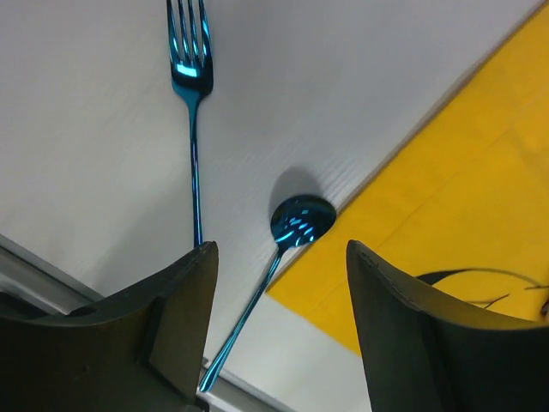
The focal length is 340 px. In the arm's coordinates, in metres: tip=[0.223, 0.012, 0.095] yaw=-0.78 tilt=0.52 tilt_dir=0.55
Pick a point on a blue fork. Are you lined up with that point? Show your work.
Blue fork: at (191, 66)
Going straight down, the gripper lands at: (265, 193)
Offset right in the picture ≈ -0.041 m
Offset up in the picture ≈ 0.078 m
Picture right, in the arm's axes = (cos(yaw), sin(yaw)) = (cos(-0.78), sin(-0.78)) = (0.711, -0.703)
Picture up, in the arm's axes = (-sin(yaw), cos(yaw)) = (0.703, 0.711)
Move = offset right · picture right + offset up · picture up = -0.041 · (0.711, -0.703) + 0.078 · (0.703, 0.711) = (0.026, 0.084) m
Goal = tip + move = (0.223, 0.012) + (0.026, 0.084) = (0.249, 0.096) m
Distance to move = √(0.026² + 0.084²) = 0.088 m
Lined up (within 0.02 m)? 0.088 ≥ 0.02, so no
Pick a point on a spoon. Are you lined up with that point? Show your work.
Spoon: at (304, 216)
Going straight down, the gripper lands at: (265, 193)
Offset right in the picture ≈ 0.023 m
Offset up in the picture ≈ -0.011 m
Picture right, in the arm's axes = (cos(yaw), sin(yaw)) = (cos(-0.78), sin(-0.78)) = (0.711, -0.703)
Picture up, in the arm's axes = (-sin(yaw), cos(yaw)) = (0.703, 0.711)
Move = offset right · picture right + offset up · picture up = 0.023 · (0.711, -0.703) + (-0.011) · (0.703, 0.711) = (0.009, -0.024) m
Goal = tip + move = (0.223, 0.012) + (0.009, -0.024) = (0.232, -0.012) m
Distance to move = √(0.009² + (-0.024)²) = 0.026 m
Lined up (within 0.02 m)? 0.026 ≥ 0.02, so no
